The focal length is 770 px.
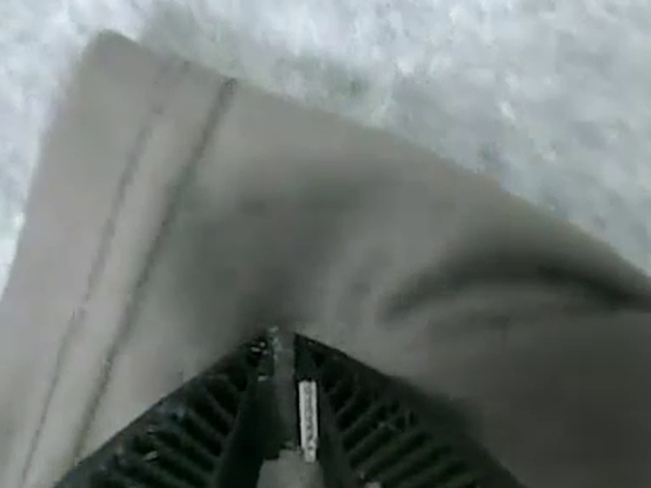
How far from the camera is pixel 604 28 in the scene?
0.362 ft

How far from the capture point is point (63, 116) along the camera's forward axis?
0.112m

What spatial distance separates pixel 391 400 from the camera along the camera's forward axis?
0.111 meters

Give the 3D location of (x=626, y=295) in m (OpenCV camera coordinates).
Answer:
(0.046, 0.008, 0.120)

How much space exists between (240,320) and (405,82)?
44 mm

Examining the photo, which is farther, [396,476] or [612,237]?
[612,237]

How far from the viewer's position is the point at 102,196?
0.113 meters

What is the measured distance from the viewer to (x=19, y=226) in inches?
4.56

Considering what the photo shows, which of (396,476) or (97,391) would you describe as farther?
(97,391)

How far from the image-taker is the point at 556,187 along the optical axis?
0.117m

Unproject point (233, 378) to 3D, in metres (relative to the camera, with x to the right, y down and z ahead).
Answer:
(-0.014, 0.020, 0.118)

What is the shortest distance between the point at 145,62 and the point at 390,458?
0.064 m

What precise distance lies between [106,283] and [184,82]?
0.106 feet

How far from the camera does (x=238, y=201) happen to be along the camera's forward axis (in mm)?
115

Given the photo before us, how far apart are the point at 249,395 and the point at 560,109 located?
6.2cm

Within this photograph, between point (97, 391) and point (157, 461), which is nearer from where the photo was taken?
point (157, 461)

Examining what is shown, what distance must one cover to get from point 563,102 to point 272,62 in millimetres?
43

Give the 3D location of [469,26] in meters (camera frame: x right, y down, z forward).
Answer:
(0.021, -0.031, 0.110)

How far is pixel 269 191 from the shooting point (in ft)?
0.375

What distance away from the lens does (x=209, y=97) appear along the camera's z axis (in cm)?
11.1

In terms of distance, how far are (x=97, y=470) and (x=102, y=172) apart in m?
0.042
